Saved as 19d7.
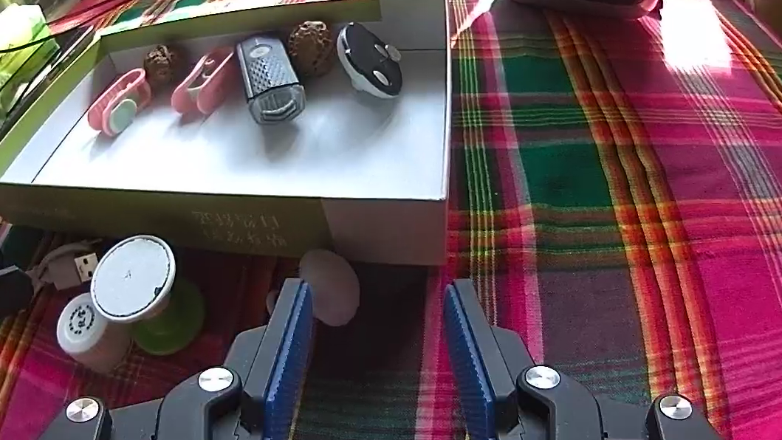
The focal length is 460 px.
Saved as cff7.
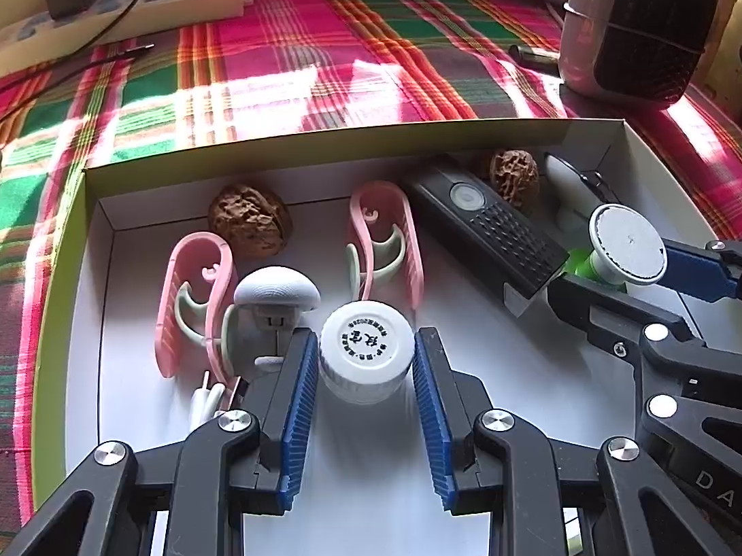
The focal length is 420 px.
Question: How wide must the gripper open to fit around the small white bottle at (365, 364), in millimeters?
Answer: 26

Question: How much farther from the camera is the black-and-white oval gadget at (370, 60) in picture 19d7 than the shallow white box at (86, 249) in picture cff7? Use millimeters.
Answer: 91

